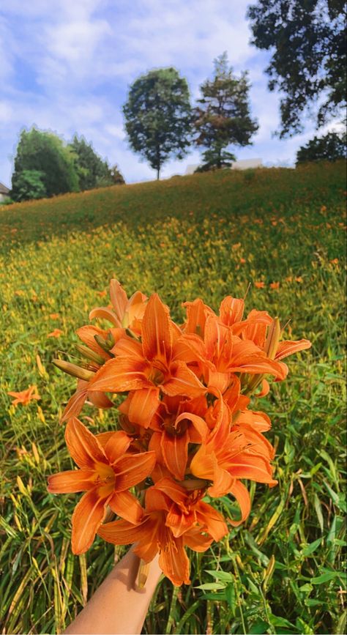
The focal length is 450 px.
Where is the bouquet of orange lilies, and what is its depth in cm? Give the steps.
Location: (169, 422)
Opposite edges: (136, 552), (204, 304)
Span in pixels = sqrt((204 - 136)^2 + (552 - 304)^2) = 257 px
Physical span: about 26.6 cm
Distance from the camera = focal length * physical span / span in pixels = 450 * 26.6 / 257 = 46.6 cm
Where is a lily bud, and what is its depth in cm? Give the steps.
Location: (74, 370)
Opposite edges: (53, 361), (92, 377)
Span in pixels = sqrt((92 - 53)^2 + (377 - 361)^2) = 42 px
Physical span: about 4.7 cm
Distance from the camera = focal length * physical span / span in pixels = 450 * 4.7 / 42 = 50.4 cm
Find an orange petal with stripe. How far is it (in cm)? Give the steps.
Location: (157, 330)
Opposite edges: (155, 293), (157, 358)
Span in pixels = sqrt((157 - 155)^2 + (358 - 293)^2) = 65 px
Physical span: about 6.9 cm
Distance from the camera = focal length * physical span / span in pixels = 450 * 6.9 / 65 = 47.8 cm
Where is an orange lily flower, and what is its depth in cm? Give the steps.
Location: (100, 480)
Opposite edges: (86, 551), (110, 435)
Span in pixels = sqrt((110 - 86)^2 + (551 - 435)^2) = 118 px
Physical span: about 11.7 cm
Distance from the camera = focal length * physical span / span in pixels = 450 * 11.7 / 118 = 44.6 cm
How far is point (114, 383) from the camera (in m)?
0.442
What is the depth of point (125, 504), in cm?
44.0
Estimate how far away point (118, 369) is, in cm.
45.6
